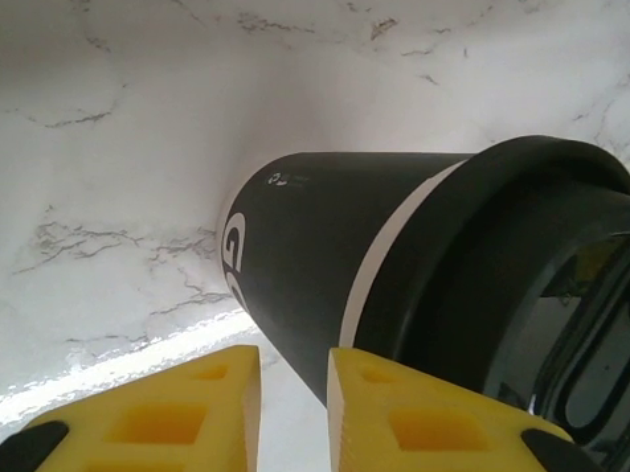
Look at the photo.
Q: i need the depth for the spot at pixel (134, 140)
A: 16.3 centimetres
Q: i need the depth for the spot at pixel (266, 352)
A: 21.0 centimetres
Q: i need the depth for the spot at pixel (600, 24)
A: 27.9 centimetres
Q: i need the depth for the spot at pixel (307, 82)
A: 19.2 centimetres
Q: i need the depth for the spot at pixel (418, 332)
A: 9.7 centimetres
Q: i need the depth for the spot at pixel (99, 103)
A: 15.5 centimetres
